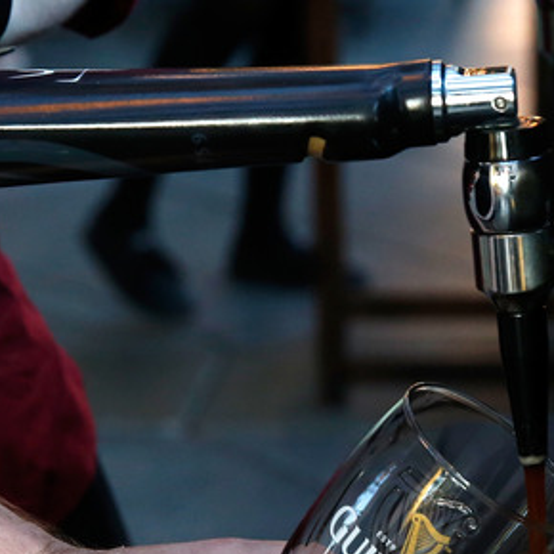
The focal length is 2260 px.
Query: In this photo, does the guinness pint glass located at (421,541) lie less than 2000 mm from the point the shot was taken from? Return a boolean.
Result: True
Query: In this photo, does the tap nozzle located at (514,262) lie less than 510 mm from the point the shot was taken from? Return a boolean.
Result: False
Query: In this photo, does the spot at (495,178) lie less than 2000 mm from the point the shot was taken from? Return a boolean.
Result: True
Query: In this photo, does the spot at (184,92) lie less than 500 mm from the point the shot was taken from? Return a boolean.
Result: False
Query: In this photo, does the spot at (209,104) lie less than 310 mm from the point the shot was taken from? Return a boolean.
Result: False
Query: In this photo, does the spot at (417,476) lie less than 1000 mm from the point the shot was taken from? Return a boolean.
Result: True
